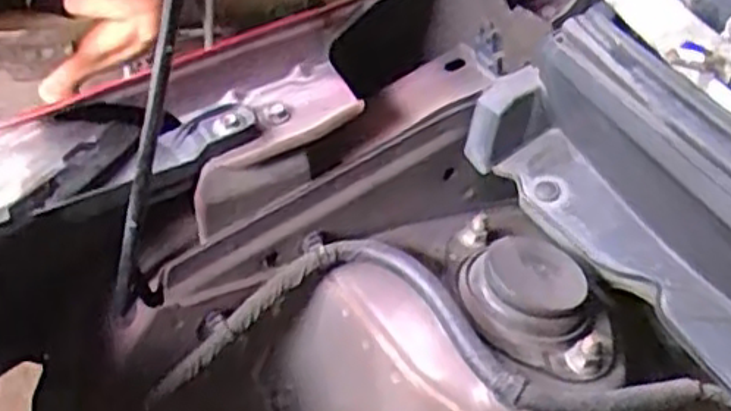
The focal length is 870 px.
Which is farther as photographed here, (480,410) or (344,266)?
(344,266)

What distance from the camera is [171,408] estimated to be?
55.4cm

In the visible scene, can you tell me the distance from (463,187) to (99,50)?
1.982m

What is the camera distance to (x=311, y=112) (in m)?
0.518

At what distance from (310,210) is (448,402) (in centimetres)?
13.7

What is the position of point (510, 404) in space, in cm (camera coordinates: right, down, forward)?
(7.7, 10.6, 47.4)

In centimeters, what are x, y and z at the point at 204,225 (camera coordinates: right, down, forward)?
(-9.1, 1.1, 49.6)

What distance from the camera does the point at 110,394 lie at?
528 mm

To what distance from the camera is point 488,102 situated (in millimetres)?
529

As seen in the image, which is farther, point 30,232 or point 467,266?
point 467,266

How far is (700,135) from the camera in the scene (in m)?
0.384

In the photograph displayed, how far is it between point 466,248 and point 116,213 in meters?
0.219

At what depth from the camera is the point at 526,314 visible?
50.2 centimetres

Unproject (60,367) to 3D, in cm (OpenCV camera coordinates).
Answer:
(-17.6, 9.4, 50.8)

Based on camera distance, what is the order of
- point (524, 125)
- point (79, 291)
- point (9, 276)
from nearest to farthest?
point (9, 276)
point (79, 291)
point (524, 125)

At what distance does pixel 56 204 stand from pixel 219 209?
0.089 metres

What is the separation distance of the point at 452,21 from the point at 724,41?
0.681ft

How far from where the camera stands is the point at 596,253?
49.5cm

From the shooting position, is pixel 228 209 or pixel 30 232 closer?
pixel 30 232

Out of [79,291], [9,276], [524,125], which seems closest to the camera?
[9,276]

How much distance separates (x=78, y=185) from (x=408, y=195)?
0.212 metres

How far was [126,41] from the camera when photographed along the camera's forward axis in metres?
2.271

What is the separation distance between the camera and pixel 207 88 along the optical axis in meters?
0.511
